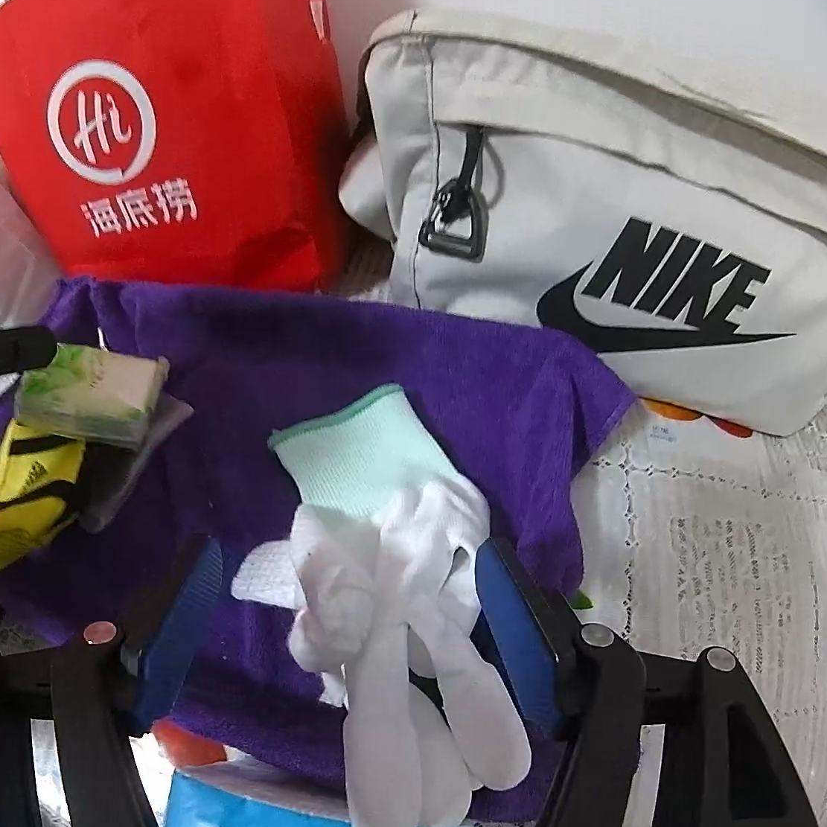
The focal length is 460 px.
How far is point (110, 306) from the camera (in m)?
0.284
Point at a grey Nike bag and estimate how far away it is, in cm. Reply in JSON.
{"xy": [637, 214], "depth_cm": 15.4}
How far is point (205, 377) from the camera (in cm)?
26.5
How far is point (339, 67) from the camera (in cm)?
25.2
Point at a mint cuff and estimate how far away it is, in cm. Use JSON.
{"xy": [377, 454], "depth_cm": 20.6}
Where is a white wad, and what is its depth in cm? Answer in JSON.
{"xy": [325, 587], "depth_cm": 13.2}
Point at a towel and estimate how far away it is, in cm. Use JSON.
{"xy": [264, 349], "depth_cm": 26.3}
